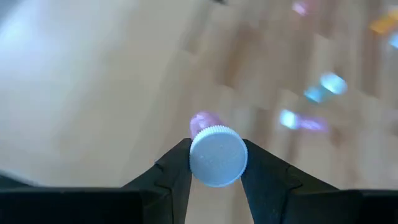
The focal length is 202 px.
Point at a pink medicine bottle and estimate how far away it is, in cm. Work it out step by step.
Pixel: (214, 152)
Endpoints: (190, 148), (247, 148)
Size in the image = 247 - 190 = 57 px
True size ≈ 2.5 cm
Distance = focal length · true size / size in the image = 202 · 2.5 / 57 = 8.9 cm
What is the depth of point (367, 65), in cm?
38.9
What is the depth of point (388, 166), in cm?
33.4
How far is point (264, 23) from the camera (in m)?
0.409
